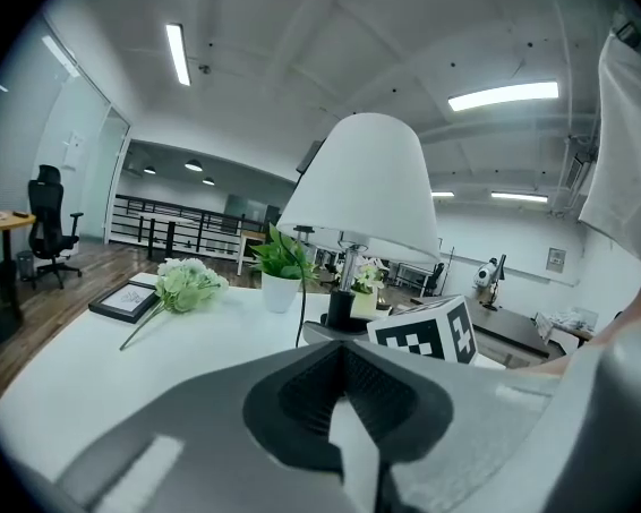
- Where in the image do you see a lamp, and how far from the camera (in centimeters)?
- (360, 186), 13 cm
